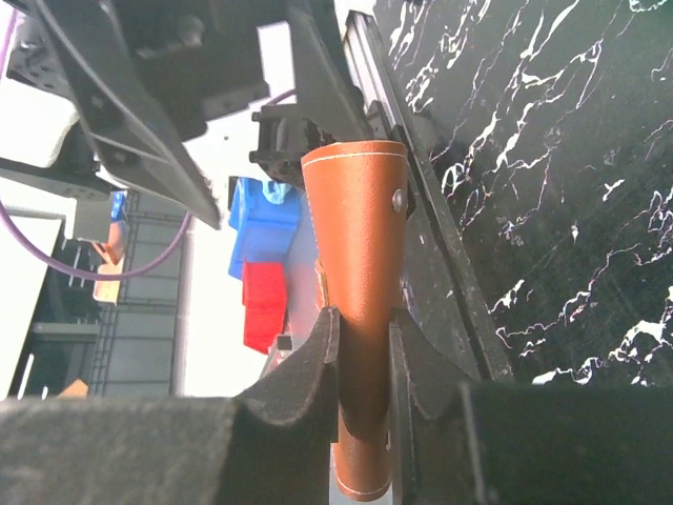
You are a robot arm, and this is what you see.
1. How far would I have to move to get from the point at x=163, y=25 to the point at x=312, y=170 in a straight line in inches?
6.0 in.
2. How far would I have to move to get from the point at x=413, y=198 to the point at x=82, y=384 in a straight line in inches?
101.2 in.
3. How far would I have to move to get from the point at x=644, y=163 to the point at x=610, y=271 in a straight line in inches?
2.4 in.
